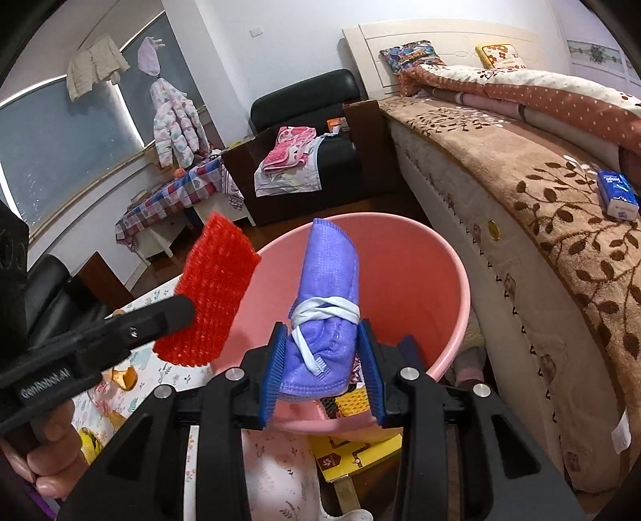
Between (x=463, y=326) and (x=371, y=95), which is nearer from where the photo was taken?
(x=463, y=326)

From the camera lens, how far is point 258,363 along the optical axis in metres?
0.086

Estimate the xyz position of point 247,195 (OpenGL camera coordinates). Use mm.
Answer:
(-440, 407, -1382)

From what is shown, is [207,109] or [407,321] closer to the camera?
[407,321]

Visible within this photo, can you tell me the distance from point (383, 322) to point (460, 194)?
35.9 cm

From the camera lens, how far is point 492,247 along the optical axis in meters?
0.378

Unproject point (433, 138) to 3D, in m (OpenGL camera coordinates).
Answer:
(0.284, 0.321, -0.524)

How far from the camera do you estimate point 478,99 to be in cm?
56.6

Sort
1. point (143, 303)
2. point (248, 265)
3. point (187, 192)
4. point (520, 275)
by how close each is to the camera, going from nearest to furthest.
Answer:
point (248, 265), point (520, 275), point (143, 303), point (187, 192)

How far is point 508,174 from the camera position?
27.5 centimetres

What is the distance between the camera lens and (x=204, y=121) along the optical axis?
1.665 metres

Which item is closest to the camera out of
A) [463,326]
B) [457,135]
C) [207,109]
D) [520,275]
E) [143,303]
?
[463,326]

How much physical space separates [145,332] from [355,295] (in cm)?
10.8

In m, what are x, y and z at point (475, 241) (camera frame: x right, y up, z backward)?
(0.332, 0.050, -0.460)

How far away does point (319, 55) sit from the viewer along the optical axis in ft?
4.427

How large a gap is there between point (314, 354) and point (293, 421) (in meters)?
0.052

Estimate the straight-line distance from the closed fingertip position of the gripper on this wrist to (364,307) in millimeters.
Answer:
216

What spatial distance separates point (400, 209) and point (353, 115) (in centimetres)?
52.6

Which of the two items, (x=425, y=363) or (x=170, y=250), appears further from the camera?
(x=170, y=250)

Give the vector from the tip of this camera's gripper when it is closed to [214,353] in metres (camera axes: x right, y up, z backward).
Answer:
(-0.070, -0.020, -0.012)

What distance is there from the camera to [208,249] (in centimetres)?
12.7

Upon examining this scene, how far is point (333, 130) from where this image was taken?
129.9 cm

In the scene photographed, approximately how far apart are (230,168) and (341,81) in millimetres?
975

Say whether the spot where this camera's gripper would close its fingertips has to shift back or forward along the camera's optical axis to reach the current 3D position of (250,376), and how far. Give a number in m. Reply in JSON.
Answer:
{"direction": "back", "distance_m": 0.050}

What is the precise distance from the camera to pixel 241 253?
0.485ft

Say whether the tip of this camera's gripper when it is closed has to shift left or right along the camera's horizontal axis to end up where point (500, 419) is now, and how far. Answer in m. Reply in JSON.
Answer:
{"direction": "right", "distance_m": 0.053}

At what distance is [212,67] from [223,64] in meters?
0.097
